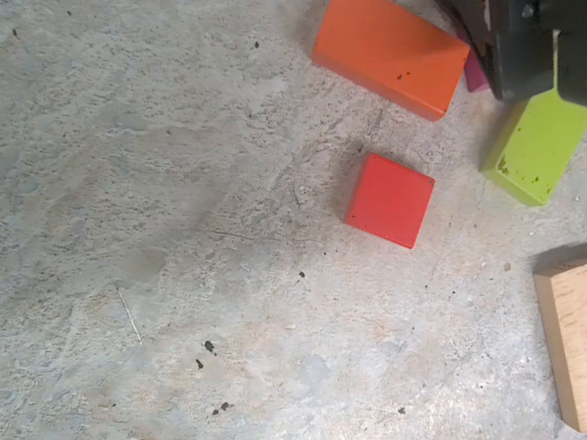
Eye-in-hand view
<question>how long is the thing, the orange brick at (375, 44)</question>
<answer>about 59 millimetres</answer>
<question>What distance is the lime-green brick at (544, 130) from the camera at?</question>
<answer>about 201 millimetres</answer>
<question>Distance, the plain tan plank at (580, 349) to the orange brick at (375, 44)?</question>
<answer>about 159 millimetres</answer>
